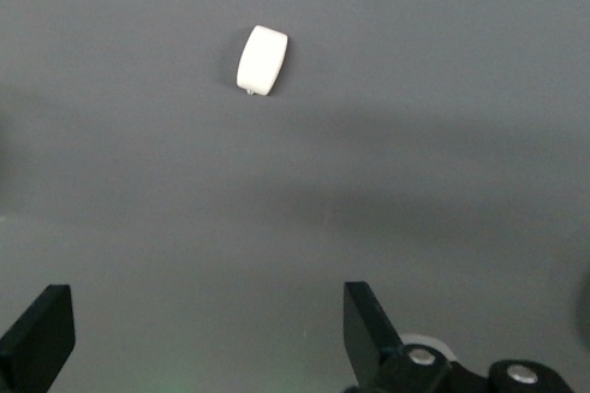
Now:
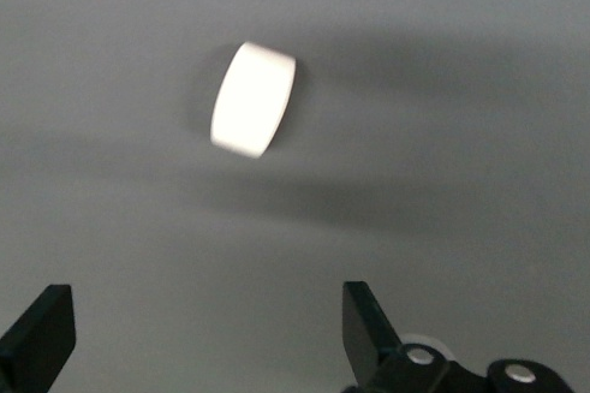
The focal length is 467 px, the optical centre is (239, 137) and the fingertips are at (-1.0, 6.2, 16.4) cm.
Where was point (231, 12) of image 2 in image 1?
[247, 5]
